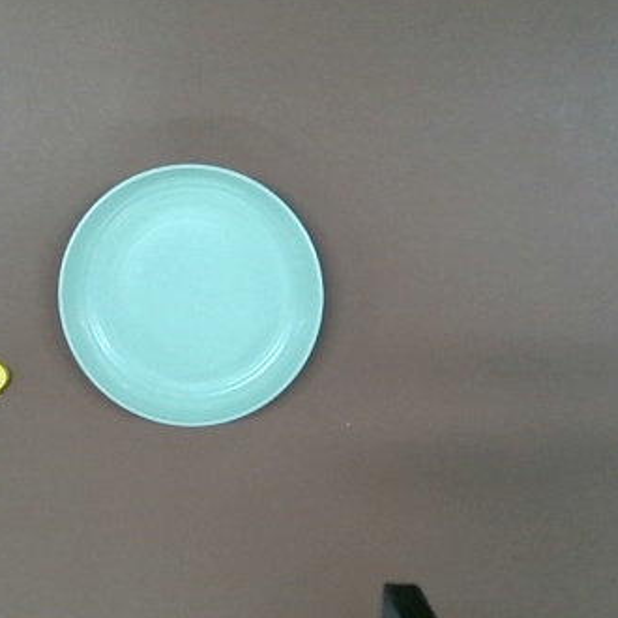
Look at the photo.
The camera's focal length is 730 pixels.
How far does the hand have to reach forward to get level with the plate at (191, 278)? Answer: 41 cm forward.
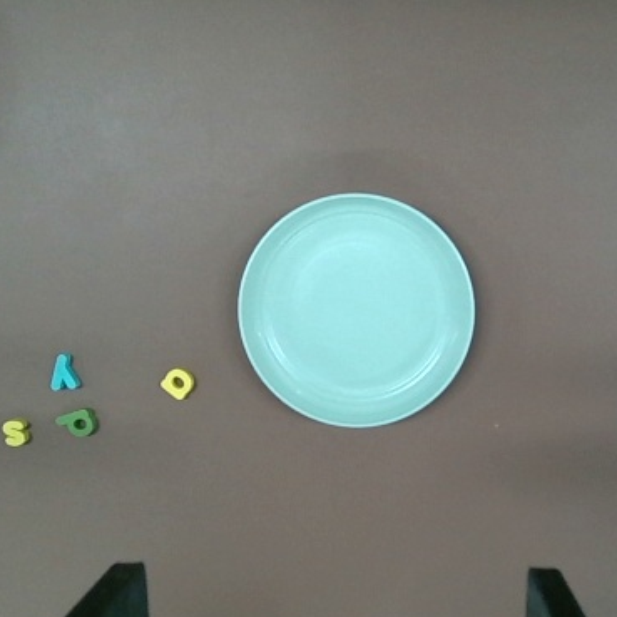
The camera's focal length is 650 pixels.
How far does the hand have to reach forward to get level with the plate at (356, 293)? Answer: 41 cm forward.
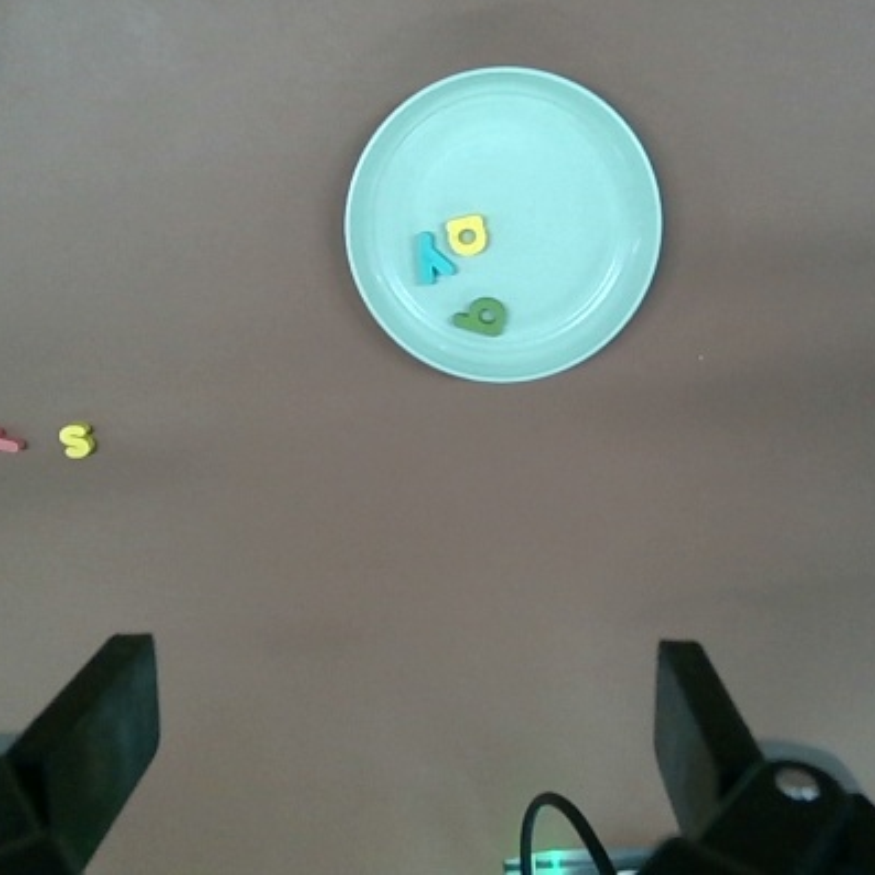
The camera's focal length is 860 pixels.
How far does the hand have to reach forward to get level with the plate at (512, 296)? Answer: 41 cm forward.
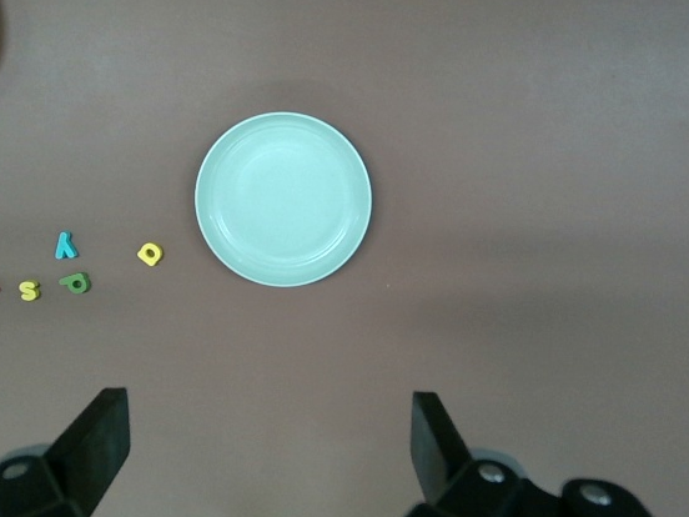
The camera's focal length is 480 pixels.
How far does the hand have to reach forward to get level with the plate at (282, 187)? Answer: 41 cm forward.
